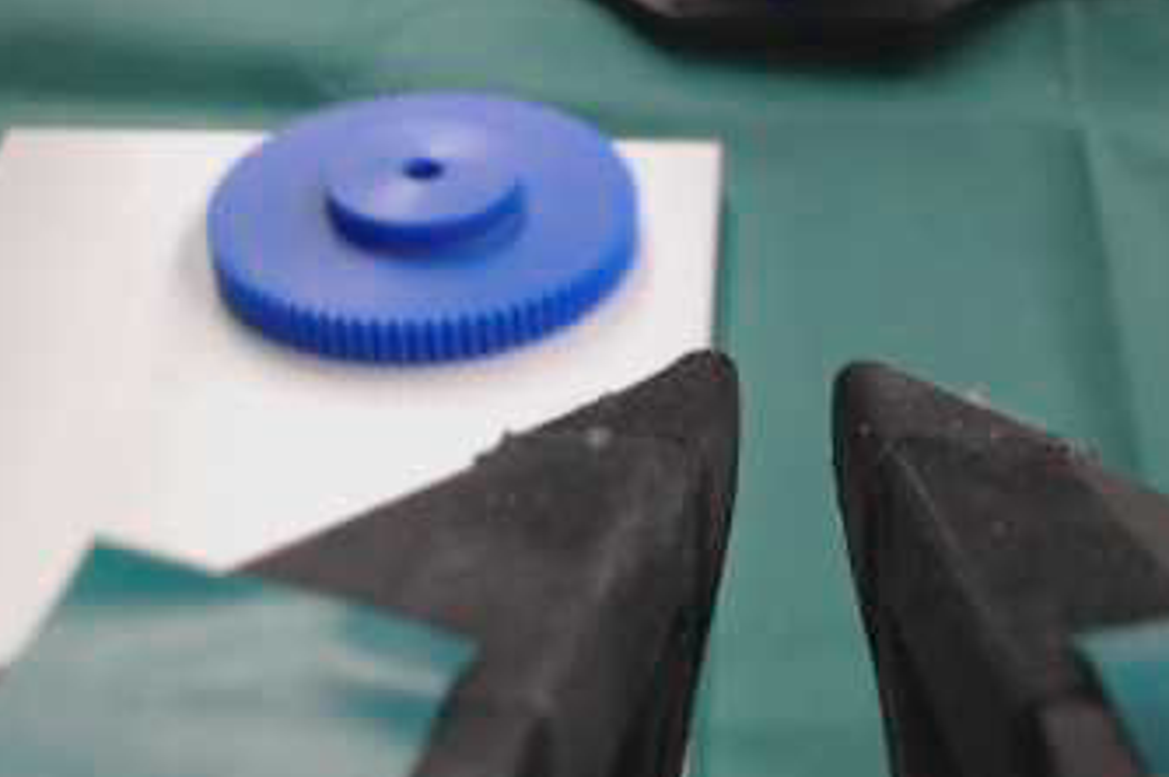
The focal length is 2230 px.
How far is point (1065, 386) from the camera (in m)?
0.525
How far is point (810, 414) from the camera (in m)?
0.512
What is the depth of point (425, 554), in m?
0.097
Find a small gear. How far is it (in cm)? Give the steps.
Position in the image: (421, 229)
Edge pixels: (211, 229), (635, 229)
Span in pixels = 635 - 211 = 424 px
Physical span ≈ 10.4 cm
Depth = focal length × physical span / span in pixels = 2230 × 10.4 / 424 = 54.7 cm
